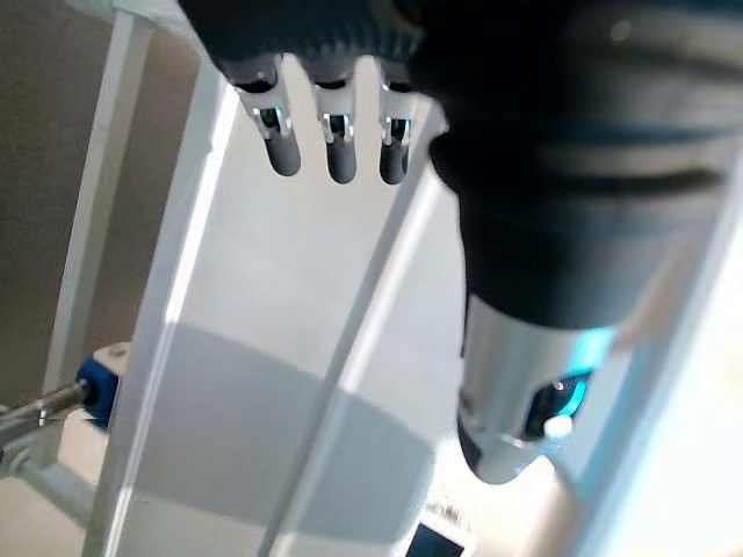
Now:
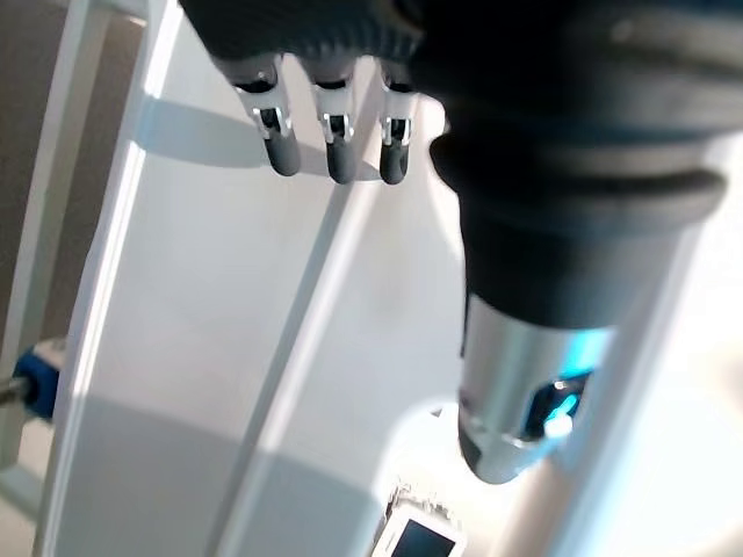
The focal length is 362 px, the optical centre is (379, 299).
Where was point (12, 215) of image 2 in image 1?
[57, 219]
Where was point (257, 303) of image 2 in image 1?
[308, 329]
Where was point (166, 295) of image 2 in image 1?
[226, 318]
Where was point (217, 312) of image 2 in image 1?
[272, 335]
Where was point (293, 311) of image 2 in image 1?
[340, 337]
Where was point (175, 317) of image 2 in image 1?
[234, 338]
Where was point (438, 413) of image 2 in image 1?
hidden
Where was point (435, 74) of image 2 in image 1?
on the gripper
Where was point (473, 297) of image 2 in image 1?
on the gripper
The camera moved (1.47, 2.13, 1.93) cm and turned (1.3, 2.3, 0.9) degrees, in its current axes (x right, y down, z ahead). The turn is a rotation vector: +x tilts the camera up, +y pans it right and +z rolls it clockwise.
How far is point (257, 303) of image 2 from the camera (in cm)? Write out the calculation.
Same point in image 1: (308, 329)
Lens distortion: small
With the camera's turn undone = (308, 329) rotated by (-1.3, -2.3, -0.9) degrees = (293, 339)
Parallax in x = 293 - 257 = 36 px
Pixels from centre = 293 - 379 = -86 px
Depth = (focal length * move right - pixels from centre * move ahead) / parallax = (362 * 1.47 - (-86) * 1.93) / 36 = (532.14 - (-165.98)) / 36 = 698.12 / 36 = 19.4 cm
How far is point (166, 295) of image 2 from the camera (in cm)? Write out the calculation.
Same point in image 1: (226, 318)
Lens distortion: small
With the camera's turn undone = (226, 318) rotated by (-1.3, -2.3, -0.9) degrees = (209, 329)
Parallax in x = 209 - 166 = 43 px
Pixels from centre = 209 - 379 = -170 px
Depth = (focal length * move right - pixels from centre * move ahead) / parallax = (362 * 1.47 - (-170) * 1.93) / 43 = (532.14 - (-328.1)) / 43 = 860.24 / 43 = 20.0 cm
